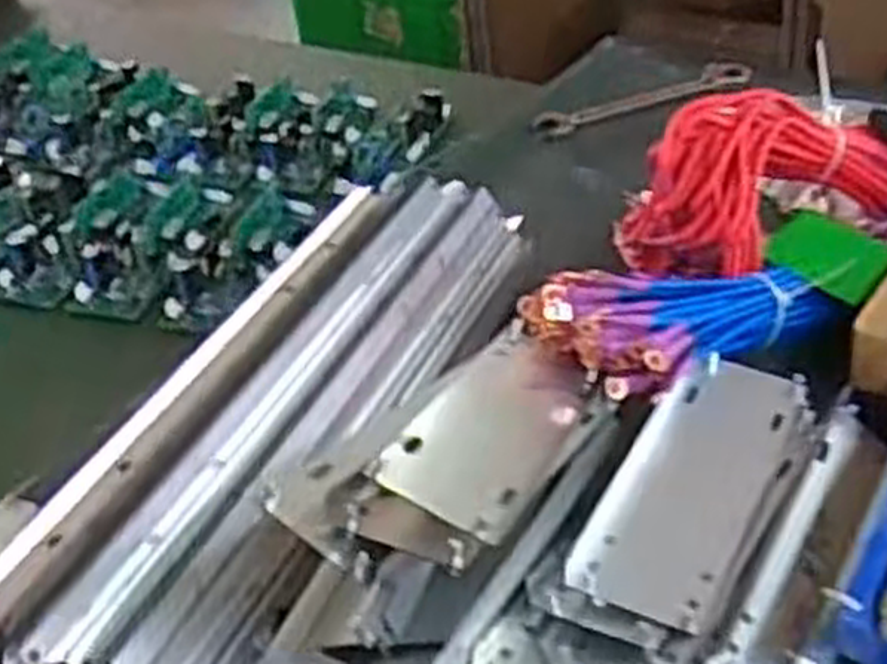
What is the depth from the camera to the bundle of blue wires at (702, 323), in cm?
65.3
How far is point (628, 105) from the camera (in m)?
0.99
